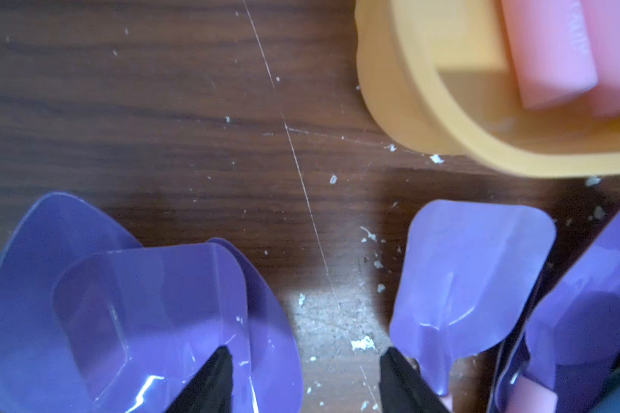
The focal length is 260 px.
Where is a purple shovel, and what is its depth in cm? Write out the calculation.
Location: (477, 251)
Edges: (403, 264), (519, 315)
Apparent size = √((519 − 403)² + (315 − 264)²) = 127 px
Real size ≈ 6.8 cm
Depth = focal length × real size / apparent size = 260 × 6.8 / 127 = 13.9 cm
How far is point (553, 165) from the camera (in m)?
0.070
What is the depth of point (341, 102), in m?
0.129
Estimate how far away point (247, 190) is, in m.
0.129
